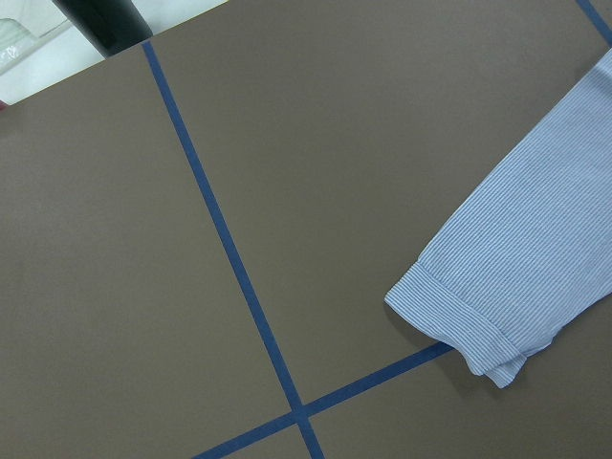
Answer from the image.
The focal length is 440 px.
The scene depth at the point at (203, 42) is 46.0 cm.
The scene depth at the point at (393, 51) is 43.3 cm.
The scene depth at the point at (591, 96) is 39.7 cm.
